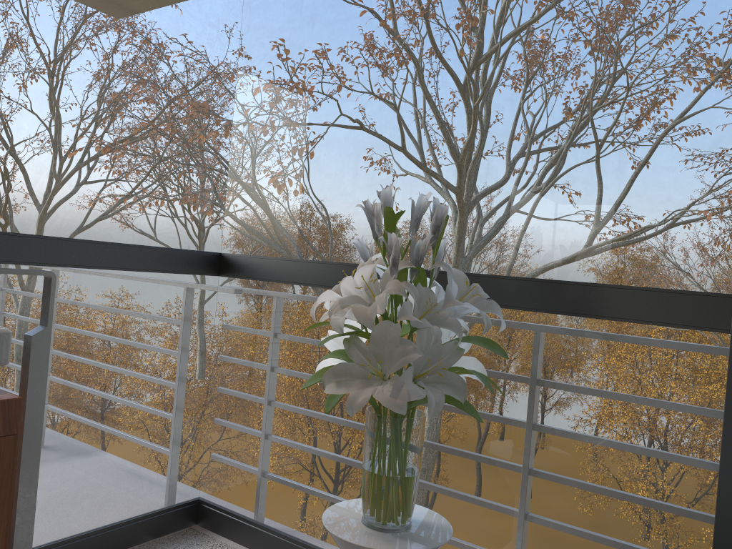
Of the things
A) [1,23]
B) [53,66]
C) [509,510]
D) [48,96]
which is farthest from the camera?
[48,96]

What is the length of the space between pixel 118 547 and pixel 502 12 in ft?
50.4

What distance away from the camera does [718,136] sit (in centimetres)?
326

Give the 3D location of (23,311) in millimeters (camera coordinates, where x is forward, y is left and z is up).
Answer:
(20837, 11243, -1418)

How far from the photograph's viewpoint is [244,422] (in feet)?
186

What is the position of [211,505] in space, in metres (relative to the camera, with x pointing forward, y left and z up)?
(2.47, 0.60, -0.93)

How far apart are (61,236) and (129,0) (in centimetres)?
446

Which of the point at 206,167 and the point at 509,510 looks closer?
the point at 509,510

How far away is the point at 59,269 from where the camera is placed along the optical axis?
7316 millimetres

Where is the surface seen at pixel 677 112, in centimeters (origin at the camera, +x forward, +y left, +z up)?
(341, -168, 84)

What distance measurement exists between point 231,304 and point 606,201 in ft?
9.60

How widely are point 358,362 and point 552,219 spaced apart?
53.3ft

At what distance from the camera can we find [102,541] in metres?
2.18

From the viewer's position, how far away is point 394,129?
173 inches

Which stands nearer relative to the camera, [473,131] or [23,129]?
[23,129]

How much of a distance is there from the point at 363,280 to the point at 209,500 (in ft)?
20.8

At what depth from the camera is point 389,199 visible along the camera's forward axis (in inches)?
58.0

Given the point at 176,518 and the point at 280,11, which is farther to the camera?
the point at 280,11

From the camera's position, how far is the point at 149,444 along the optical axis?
6.89 m

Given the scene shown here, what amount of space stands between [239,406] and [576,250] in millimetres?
49645

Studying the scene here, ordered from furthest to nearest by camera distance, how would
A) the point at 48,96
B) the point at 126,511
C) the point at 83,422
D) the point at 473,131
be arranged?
the point at 48,96
the point at 473,131
the point at 83,422
the point at 126,511

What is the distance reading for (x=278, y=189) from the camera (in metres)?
11.7

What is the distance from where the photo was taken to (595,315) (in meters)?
1.67
